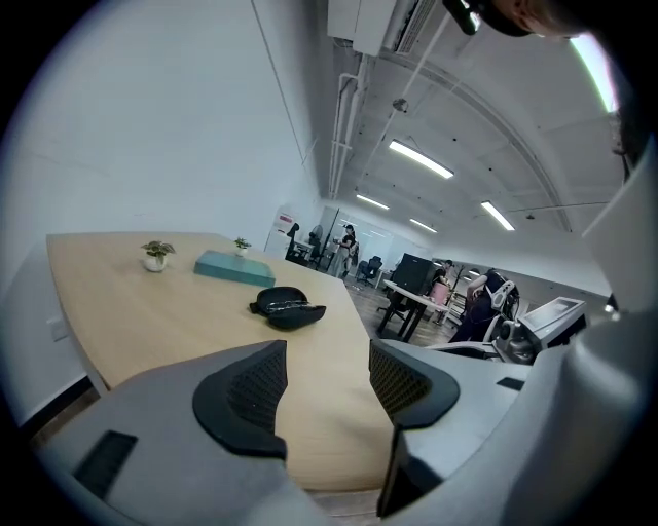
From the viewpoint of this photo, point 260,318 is 1.0 feet away.
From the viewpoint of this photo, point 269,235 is 7.5 feet away.
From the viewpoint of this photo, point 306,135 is 6.8 feet away.
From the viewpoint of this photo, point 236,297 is 1.2 feet away.
